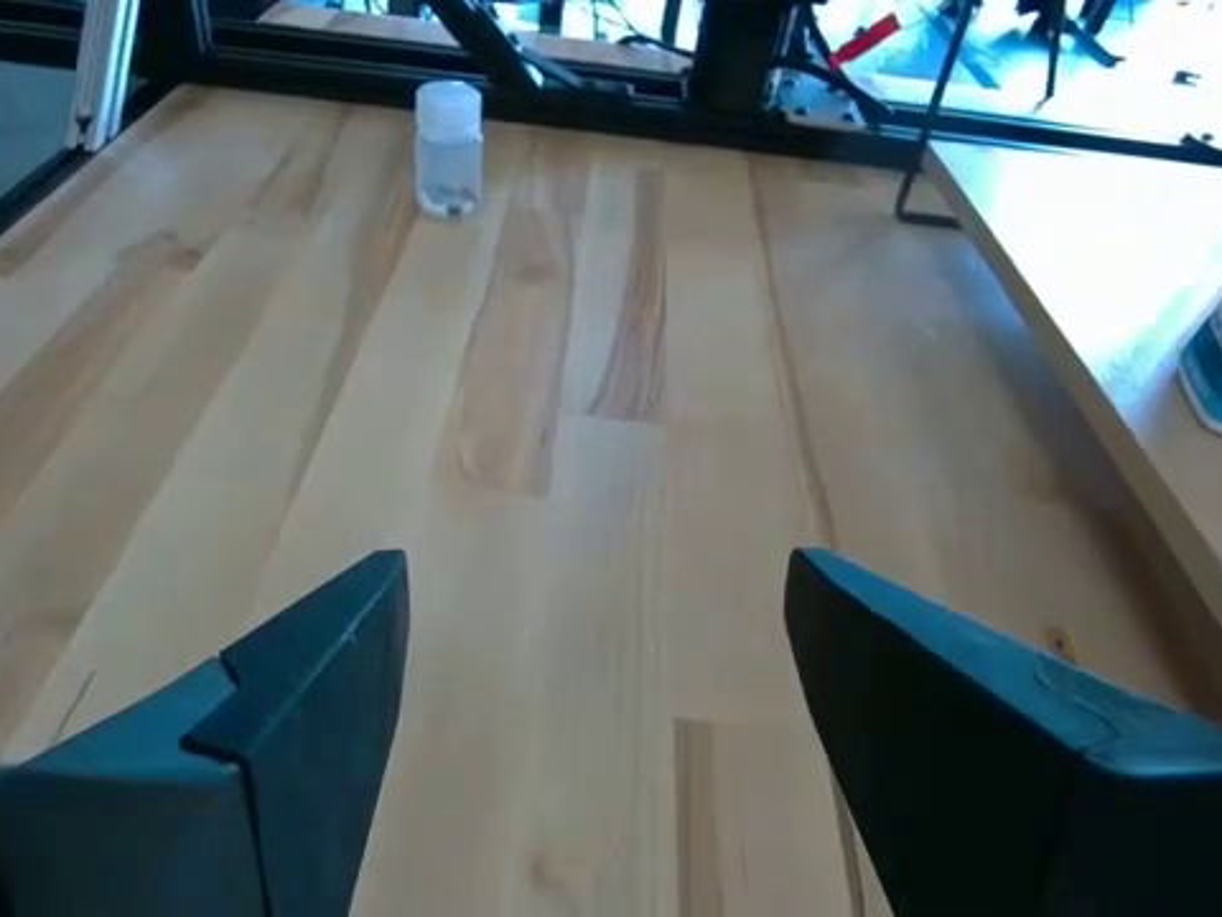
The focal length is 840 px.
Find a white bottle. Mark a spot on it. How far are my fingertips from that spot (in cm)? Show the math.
Where the fingertips would meet: pixel (626, 602), depth ≈ 10.9 cm
White bottle: pixel (446, 100), depth ≈ 40.5 cm
Forward = object depth − fingertip depth = 40.5 − 10.9 = 29.6 cm
Right of the fingertips ≈ -5.9 cm
Down from the fingertips ≈ -19.3 cm
Distance = √(forward² + right² + down²) = √(29.6² + (-5.9)² + (-19.3)²) = 35.8 cm
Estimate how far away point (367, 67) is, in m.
0.54
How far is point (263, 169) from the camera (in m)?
0.46
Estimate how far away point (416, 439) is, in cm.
31.2
